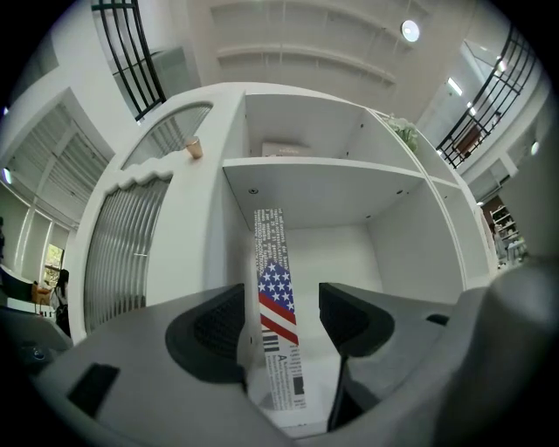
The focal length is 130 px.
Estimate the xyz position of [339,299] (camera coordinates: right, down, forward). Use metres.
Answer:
(0.032, 0.043, 0.064)

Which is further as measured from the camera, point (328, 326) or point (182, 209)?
point (182, 209)

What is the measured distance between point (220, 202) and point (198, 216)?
0.04 metres

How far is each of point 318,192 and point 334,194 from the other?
0.117ft

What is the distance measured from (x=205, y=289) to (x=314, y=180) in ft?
0.64

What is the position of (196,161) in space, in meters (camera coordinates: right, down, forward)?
(-0.105, -0.075, 0.138)

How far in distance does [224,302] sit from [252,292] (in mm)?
277

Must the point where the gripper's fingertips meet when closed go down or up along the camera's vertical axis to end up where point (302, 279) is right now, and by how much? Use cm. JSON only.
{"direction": "down", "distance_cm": 9.6}

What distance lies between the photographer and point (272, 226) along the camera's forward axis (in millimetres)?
157

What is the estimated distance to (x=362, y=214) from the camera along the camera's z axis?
329 millimetres

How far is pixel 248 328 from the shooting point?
0.699 feet

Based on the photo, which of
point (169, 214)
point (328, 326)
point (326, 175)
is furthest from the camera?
point (326, 175)

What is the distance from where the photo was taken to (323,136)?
1.390ft

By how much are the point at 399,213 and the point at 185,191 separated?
1.408 ft

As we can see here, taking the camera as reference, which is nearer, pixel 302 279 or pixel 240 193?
pixel 240 193

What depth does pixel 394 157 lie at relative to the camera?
0.26 m

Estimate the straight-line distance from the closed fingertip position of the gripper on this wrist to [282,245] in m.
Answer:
0.05

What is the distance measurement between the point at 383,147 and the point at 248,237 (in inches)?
17.68

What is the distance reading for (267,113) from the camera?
0.34m

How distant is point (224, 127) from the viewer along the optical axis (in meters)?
0.17

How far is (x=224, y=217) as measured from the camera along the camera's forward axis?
158 mm

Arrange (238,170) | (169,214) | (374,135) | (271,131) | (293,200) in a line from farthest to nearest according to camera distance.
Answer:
(271,131)
(374,135)
(293,200)
(238,170)
(169,214)

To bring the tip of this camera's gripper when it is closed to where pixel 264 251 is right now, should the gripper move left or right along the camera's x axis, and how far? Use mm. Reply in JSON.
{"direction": "left", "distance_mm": 27}

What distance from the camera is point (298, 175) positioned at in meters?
0.18

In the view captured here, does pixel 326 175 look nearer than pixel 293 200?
Yes

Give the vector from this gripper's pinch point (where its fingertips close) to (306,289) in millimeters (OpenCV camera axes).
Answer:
(55, 119, 204)

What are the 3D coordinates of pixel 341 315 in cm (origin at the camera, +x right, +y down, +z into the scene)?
(3.3, 5.1, 6.0)
